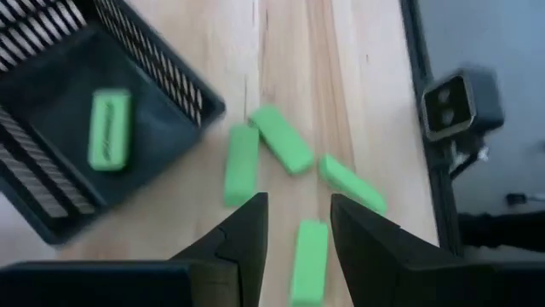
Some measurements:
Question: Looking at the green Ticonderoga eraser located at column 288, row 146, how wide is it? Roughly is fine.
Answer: 23mm

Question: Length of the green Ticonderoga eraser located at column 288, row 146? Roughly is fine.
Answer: 58mm

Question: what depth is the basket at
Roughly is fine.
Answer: 209mm

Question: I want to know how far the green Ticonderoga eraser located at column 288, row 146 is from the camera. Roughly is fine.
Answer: 207mm

